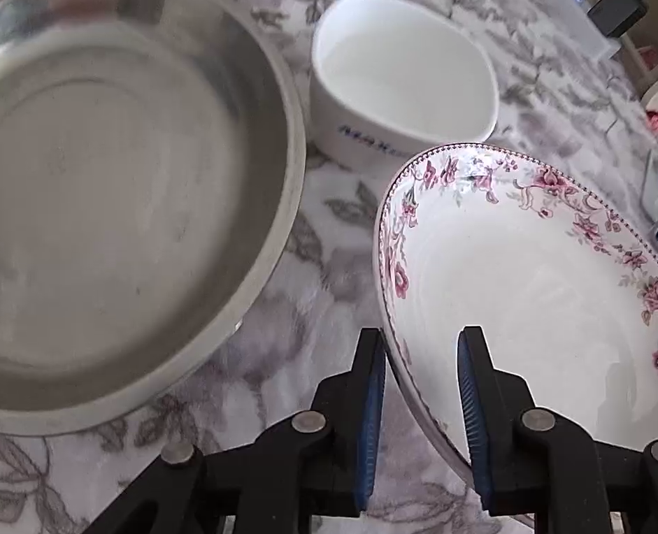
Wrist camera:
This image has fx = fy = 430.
Input: distance from point (591, 330) to point (531, 301) (metres)?
Output: 0.036 m
Input: Answer this for the image: point (643, 305) closer to the camera than point (569, 115)? Yes or no?
Output: Yes
Input: From where this photo was taken, how far away is point (475, 434) (metres)?
Output: 0.081 m
Input: How far away does point (566, 177) sit from the point where this was shot (metres)?
Output: 0.187 m
